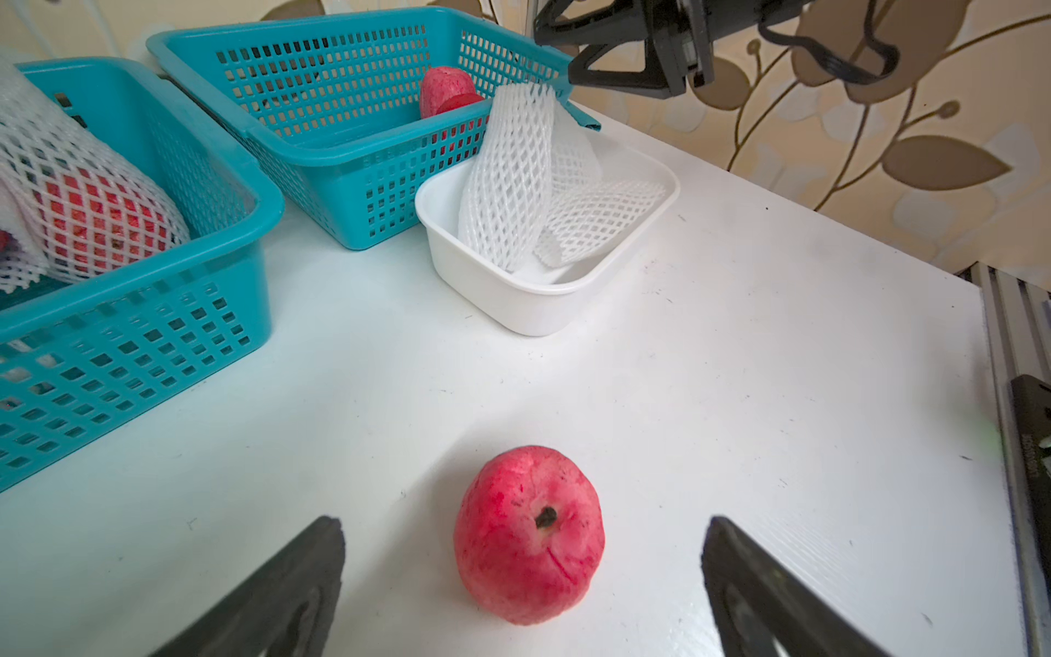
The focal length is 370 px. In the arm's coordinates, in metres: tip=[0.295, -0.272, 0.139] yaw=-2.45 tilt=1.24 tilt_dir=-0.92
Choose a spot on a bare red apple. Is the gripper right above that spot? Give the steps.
Bare red apple: pixel (529, 534)
Spot straight below the gripper: (501, 592)
Error right in the image ~ 0.008 m
Error up in the image ~ 0.016 m
Image right, in the arm's axes = (cos(yaw), sin(yaw)) = (cos(-2.45), sin(-2.45)) = (-0.770, -0.638)
Image up, in the arm's axes = (-sin(yaw), cos(yaw)) = (0.638, -0.770)
Move = error right * image right + error up * image up = 0.008 * (-0.770, -0.638) + 0.016 * (0.638, -0.770) = (0.004, -0.017) m
New position = tip + move = (0.295, -0.272) + (0.004, -0.017) = (0.299, -0.289) m
Distance to move = sqrt(0.004**2 + (-0.017)**2) = 0.017 m
Lined up (within 0.02 m)? 0.017 < 0.02, so yes
